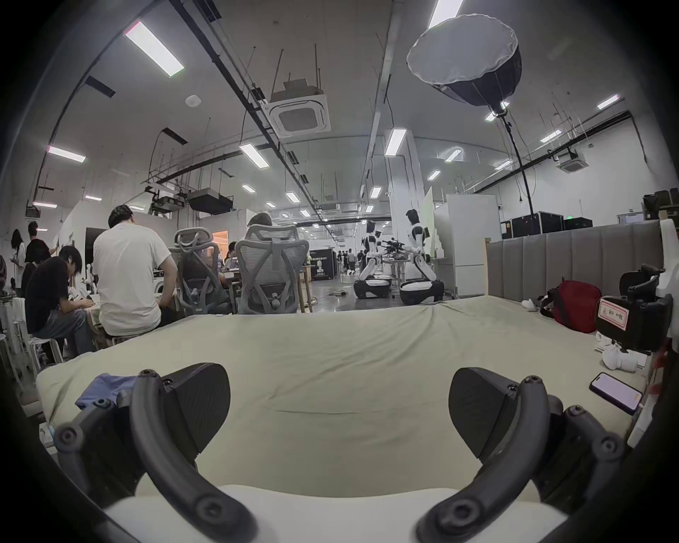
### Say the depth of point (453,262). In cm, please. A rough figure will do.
Around 298 cm

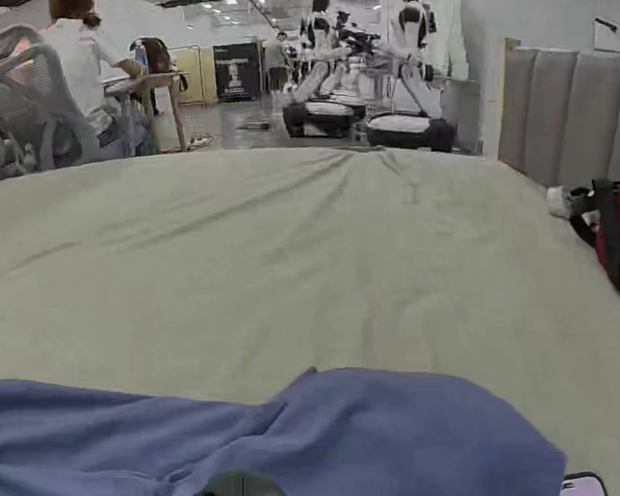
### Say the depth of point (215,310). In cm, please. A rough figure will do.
Around 36 cm

